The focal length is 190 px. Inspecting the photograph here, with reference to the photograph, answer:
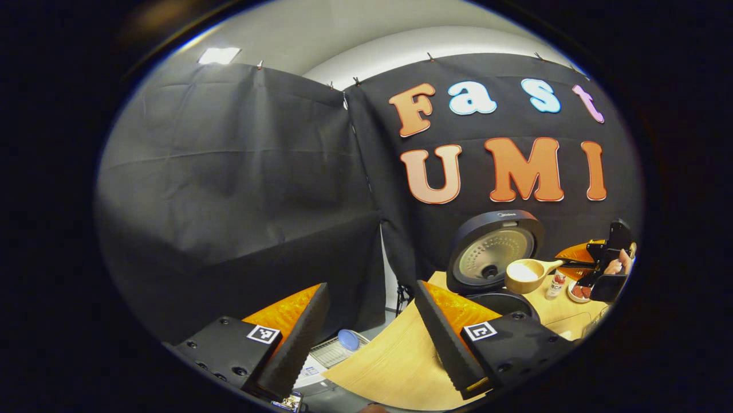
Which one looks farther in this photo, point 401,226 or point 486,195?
point 401,226

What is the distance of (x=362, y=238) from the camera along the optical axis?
1011 millimetres

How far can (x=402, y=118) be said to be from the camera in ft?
2.952

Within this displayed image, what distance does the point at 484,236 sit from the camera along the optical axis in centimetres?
29.7

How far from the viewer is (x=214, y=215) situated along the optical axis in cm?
39.8

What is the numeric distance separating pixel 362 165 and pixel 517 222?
97.1 centimetres

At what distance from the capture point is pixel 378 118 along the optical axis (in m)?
1.013

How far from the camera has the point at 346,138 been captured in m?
1.027

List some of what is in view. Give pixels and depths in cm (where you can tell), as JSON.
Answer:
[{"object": "wooden table", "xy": [389, 356]}, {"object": "blue lid", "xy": [346, 339], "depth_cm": 96.1}, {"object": "rice cooker", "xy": [493, 252], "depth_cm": 32.5}, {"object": "wooden spoon", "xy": [527, 275]}]

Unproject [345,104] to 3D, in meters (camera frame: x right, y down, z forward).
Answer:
(-0.163, -0.825, 1.077)

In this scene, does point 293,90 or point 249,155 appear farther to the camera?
point 293,90

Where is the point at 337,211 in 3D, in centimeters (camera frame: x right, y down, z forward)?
(-14.9, 1.5, 87.4)

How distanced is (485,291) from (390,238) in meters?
0.814

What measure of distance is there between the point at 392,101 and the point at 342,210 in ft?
2.564

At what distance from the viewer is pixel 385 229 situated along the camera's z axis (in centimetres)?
116.2

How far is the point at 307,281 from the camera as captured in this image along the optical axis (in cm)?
68.8

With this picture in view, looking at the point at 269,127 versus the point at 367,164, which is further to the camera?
the point at 367,164

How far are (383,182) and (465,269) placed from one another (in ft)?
2.661
